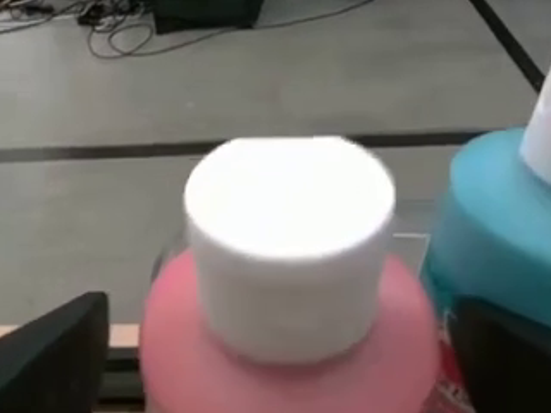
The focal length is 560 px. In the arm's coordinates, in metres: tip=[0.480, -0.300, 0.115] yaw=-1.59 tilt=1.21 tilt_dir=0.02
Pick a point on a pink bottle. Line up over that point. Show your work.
Pink bottle: at (286, 362)
Spot straight below the gripper: (284, 317)
Gap right in the picture: about -0.001 m
Gap up in the picture: about -0.023 m
Picture right, in the arm's axes = (cos(yaw), sin(yaw)) = (cos(-1.59), sin(-1.59)) = (-0.019, -1.000)
Picture up, in the arm's axes = (-sin(yaw), cos(yaw)) = (1.000, -0.019)
Move = gap right * picture right + gap up * picture up = -0.001 * (-0.019, -1.000) + (-0.023) * (1.000, -0.019) = (-0.023, 0.001) m
Goal = tip + move = (0.480, -0.300) + (-0.023, 0.001) = (0.457, -0.299) m
Length of the move = sqrt((-0.023)^2 + 0.001^2) = 0.023 m
Lined up before moving (within 0.02 m)? 0.023 >= 0.02, so no
